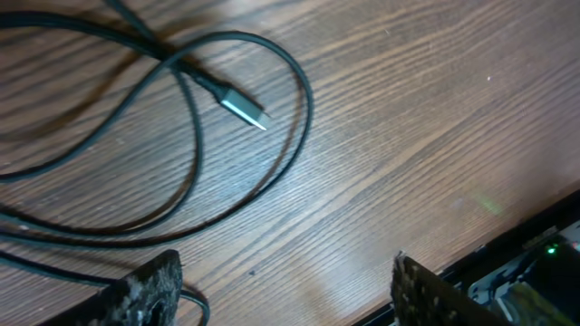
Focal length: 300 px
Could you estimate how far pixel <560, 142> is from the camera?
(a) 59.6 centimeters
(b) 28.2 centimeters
b
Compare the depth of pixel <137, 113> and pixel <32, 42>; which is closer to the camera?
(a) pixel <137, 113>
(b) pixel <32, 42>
b
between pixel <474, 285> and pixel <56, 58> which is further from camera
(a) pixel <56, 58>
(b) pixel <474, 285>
b
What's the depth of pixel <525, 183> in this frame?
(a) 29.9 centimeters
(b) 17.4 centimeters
a
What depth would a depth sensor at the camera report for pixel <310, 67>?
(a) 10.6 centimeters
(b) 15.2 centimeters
b
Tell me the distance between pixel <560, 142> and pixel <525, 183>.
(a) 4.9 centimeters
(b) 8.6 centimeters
a
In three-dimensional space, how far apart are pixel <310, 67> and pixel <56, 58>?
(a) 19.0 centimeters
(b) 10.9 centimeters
b
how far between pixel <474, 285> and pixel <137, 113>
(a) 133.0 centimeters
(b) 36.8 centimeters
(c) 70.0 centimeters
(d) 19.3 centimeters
b
